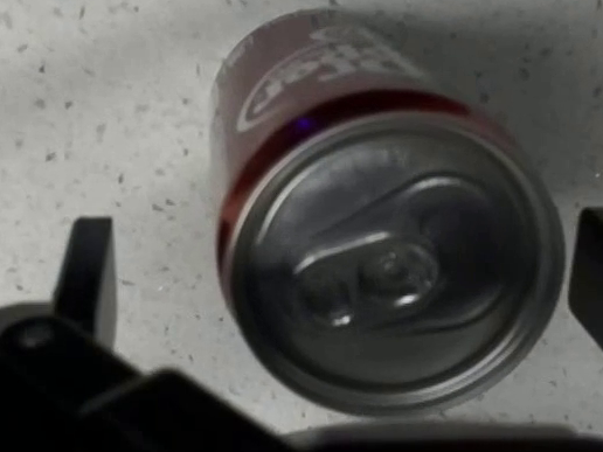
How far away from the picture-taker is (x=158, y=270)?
0.25 m

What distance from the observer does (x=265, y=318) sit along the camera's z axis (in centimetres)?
14.9

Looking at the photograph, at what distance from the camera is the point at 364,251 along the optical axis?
147mm

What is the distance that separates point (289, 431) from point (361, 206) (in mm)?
148

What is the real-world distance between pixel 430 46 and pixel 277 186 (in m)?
0.11

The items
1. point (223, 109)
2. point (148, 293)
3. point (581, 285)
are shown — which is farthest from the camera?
point (148, 293)

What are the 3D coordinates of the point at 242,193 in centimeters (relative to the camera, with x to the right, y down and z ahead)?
(-1.0, -0.6, 14.6)

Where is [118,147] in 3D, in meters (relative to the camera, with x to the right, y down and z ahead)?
(-0.051, -0.022, 0.235)

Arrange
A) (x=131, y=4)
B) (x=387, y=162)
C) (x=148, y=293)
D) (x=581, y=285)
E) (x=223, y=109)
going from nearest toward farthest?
(x=387, y=162) < (x=581, y=285) < (x=223, y=109) < (x=131, y=4) < (x=148, y=293)

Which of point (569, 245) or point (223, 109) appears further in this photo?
point (569, 245)

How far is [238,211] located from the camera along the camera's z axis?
0.477 feet

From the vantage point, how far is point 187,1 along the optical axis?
0.732ft

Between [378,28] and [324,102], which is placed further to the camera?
[378,28]

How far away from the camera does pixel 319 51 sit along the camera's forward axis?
0.18 meters

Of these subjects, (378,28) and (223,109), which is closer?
(223,109)

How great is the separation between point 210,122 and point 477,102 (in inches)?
2.92

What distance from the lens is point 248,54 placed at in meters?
0.21

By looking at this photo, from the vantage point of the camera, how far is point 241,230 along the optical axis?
0.477 ft

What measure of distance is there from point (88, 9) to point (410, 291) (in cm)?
12.3

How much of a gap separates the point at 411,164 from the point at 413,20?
0.10 meters

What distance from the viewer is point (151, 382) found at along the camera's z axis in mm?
98

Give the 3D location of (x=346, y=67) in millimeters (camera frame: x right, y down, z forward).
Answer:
(8, -30, 165)
